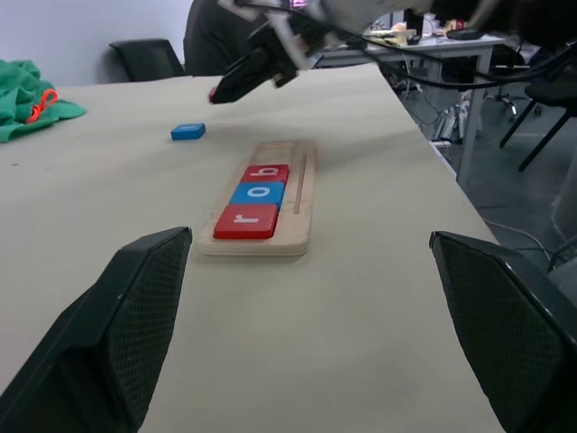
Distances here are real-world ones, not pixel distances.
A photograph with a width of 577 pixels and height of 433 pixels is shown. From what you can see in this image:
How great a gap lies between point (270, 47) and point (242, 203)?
0.171 metres

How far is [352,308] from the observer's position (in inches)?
5.67

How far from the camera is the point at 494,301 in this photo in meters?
0.071

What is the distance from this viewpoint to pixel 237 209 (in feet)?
0.662

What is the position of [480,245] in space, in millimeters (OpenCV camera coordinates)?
(45, 6, 81)

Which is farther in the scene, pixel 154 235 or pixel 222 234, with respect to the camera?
pixel 222 234

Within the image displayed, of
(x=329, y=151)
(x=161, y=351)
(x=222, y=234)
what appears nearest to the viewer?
(x=161, y=351)

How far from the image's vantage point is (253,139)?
1.098 feet

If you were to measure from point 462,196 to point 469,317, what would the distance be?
16.1 cm

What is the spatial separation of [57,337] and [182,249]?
0.041 metres

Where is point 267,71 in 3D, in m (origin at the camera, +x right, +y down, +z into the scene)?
(-0.019, -0.136, 0.326)

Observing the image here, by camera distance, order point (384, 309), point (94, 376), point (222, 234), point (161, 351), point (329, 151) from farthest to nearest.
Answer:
1. point (329, 151)
2. point (222, 234)
3. point (384, 309)
4. point (161, 351)
5. point (94, 376)

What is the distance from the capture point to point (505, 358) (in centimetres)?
6.8

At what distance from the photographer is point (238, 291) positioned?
16.0cm

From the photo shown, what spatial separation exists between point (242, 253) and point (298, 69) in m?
0.210

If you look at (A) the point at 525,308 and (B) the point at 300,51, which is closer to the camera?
(A) the point at 525,308

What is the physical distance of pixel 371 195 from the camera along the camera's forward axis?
0.230 meters

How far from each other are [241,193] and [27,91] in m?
0.425

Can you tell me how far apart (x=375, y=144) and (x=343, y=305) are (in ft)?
0.639

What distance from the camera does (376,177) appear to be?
252mm

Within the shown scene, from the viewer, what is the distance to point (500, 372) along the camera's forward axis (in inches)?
2.73

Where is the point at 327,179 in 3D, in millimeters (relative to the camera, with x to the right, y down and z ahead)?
(29, -28, 254)

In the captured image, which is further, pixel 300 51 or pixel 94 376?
pixel 300 51
